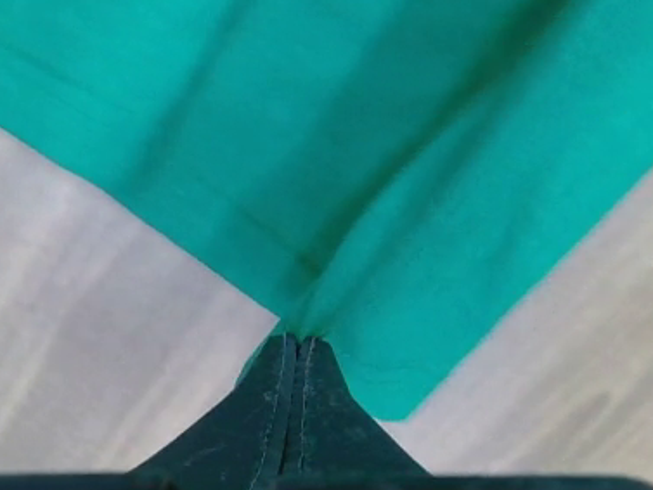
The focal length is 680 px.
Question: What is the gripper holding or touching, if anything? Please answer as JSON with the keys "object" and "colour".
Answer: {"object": "cloth", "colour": "teal green"}

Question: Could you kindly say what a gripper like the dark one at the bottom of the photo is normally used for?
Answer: It is normally used for grasping and moving objects.

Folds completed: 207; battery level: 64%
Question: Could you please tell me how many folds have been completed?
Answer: 207 folds have been completed.

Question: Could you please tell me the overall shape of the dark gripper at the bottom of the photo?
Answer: Roughly triangular, tapering upwards

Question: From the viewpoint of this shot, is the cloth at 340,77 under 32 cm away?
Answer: Yep

